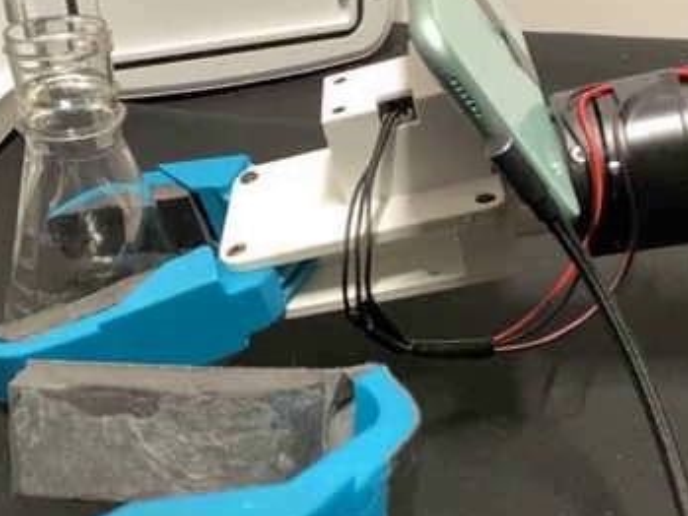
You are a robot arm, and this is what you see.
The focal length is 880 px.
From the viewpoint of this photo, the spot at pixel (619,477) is two hundred ninety-two millimetres away.
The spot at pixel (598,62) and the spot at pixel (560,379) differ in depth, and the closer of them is the spot at pixel (560,379).
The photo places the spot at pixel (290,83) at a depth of six hundred fifty-eight millimetres.
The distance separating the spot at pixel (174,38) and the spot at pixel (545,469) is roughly four hundred forty-seven millimetres.
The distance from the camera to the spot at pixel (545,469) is two hundred ninety-five millimetres.
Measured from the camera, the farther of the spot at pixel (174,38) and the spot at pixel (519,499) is the spot at pixel (174,38).
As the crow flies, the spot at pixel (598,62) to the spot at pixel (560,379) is four hundred three millimetres.
